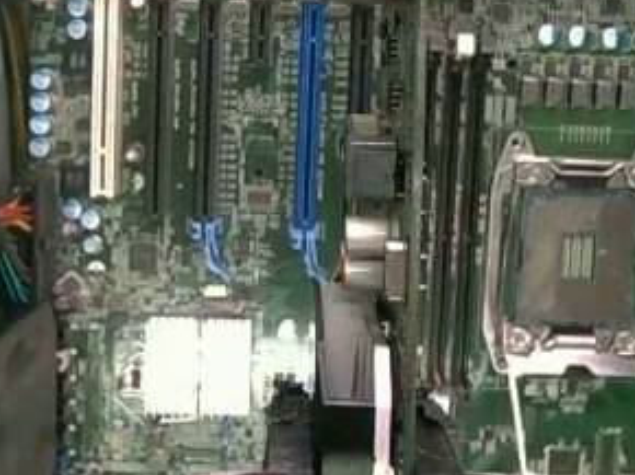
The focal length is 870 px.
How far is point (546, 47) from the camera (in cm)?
35.5
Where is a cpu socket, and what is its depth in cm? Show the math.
Location: (574, 296)
Edges: (575, 365), (580, 158)
Size in the image = sqrt((580 - 575)^2 + (365 - 158)^2) = 207 px
Real size: about 8.7 cm
Distance from the camera = focal length * real size / size in the image = 870 * 8.7 / 207 = 36.6 cm
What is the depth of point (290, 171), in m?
0.358
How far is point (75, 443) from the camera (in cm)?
36.8
